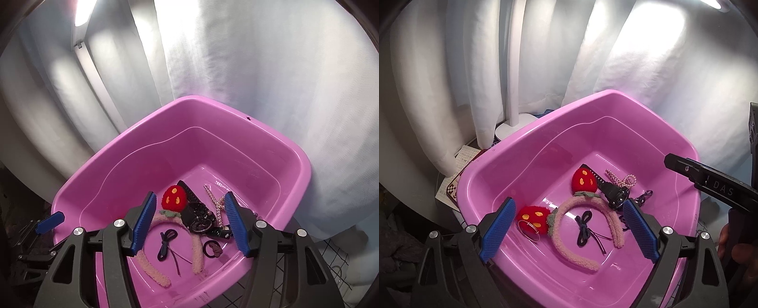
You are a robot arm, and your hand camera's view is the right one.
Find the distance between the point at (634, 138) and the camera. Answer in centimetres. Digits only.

33.1

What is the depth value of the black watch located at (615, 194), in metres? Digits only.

0.279

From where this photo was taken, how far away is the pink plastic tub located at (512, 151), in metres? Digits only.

0.163

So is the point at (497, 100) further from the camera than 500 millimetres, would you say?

nope

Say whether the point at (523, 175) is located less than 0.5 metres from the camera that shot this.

yep

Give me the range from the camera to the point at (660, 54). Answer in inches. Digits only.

7.6

